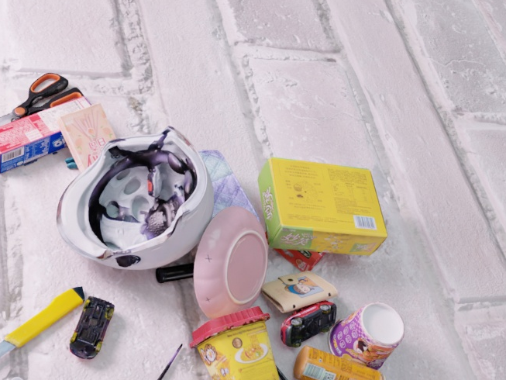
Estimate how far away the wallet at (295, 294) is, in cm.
124.2
